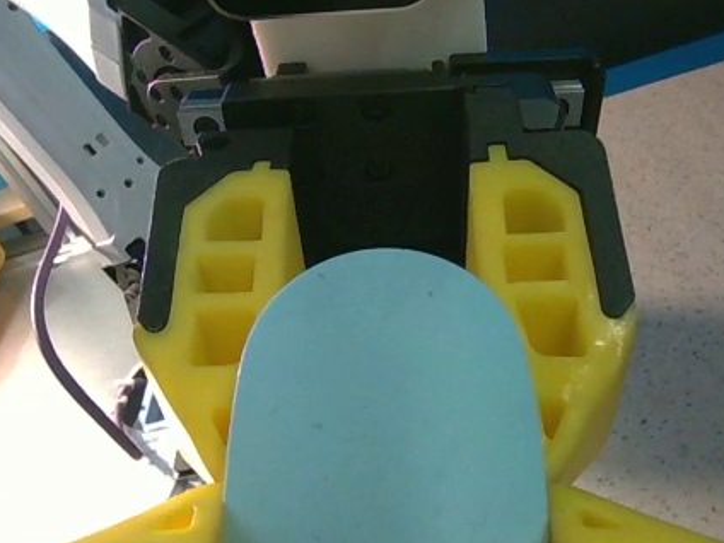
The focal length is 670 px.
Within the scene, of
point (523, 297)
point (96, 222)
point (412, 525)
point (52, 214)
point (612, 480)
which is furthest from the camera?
point (52, 214)

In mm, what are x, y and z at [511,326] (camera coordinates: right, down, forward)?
(20, 8, 90)

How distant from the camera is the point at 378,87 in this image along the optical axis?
0.143m

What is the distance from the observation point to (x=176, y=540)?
75mm

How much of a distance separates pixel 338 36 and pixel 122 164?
30.8 centimetres

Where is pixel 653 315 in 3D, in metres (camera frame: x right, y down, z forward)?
(0.200, 0.030, 0.452)

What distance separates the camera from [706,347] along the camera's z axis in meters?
0.420

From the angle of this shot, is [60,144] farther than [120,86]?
Yes

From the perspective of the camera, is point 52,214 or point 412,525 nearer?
point 412,525

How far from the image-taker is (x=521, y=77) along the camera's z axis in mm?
141

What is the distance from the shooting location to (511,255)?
0.116 metres

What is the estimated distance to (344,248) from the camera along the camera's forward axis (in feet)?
0.541

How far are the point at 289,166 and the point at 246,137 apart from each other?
12mm

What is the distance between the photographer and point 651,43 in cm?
72.0

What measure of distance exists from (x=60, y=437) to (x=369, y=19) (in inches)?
20.44

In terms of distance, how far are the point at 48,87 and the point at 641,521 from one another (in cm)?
40.9

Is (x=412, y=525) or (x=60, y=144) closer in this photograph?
(x=412, y=525)

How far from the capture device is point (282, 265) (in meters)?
0.119

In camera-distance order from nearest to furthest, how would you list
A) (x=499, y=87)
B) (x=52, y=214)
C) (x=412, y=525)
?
(x=412, y=525) < (x=499, y=87) < (x=52, y=214)

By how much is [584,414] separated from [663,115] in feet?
1.971

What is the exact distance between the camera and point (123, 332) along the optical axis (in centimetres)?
64.2

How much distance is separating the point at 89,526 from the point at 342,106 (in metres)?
0.440

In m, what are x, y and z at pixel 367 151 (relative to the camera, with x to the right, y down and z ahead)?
(0.001, -0.027, 0.148)
